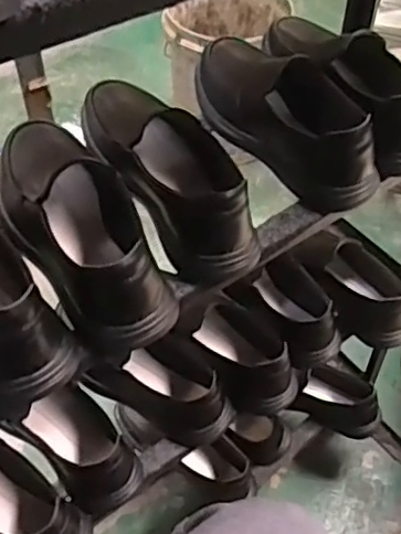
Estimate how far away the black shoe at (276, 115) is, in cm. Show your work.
Edges: (205, 47), (377, 188)
Actual size across the view ≈ 23.2 cm
Size in the image = √((377 − 205)² + (188 − 47)²) = 222 px
Focal length ≈ 680 px
Distance = focal length × actual size / size in the image = 680 × 23.2 / 222 = 71.1 cm
